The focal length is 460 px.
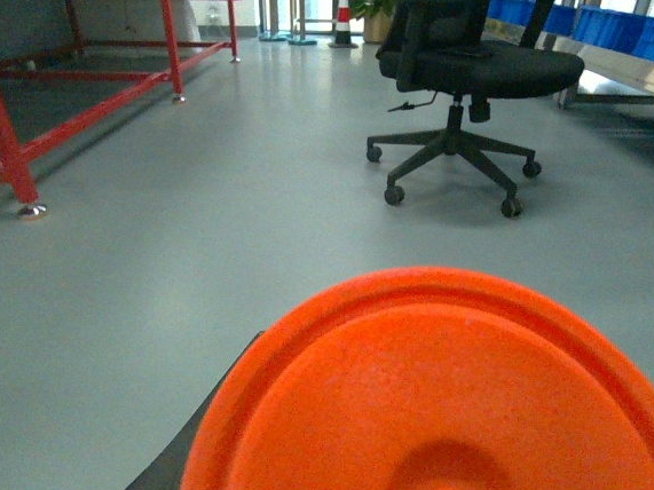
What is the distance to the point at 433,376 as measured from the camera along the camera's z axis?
88 mm

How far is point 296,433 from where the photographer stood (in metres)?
0.086

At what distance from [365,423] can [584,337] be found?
43mm

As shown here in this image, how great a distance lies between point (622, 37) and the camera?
191.5cm

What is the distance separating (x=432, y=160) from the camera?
1846 mm

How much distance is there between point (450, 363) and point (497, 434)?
0.015 m

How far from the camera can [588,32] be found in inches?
83.40

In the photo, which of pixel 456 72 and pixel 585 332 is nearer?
pixel 585 332

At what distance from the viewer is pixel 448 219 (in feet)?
4.640

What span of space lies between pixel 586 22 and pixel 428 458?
102.58 inches

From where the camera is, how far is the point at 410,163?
4.991ft

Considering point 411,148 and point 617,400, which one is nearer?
point 617,400

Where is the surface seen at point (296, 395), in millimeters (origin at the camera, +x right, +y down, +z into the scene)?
(-6, 29, 89)

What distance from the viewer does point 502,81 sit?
1210 millimetres

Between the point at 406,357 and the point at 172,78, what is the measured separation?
277.6 cm

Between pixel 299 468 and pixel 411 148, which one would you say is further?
pixel 411 148

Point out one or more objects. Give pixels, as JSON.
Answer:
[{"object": "round orange plastic disc", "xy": [443, 404]}]

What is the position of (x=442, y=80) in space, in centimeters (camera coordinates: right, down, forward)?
(32.4, -46.4, 129.0)
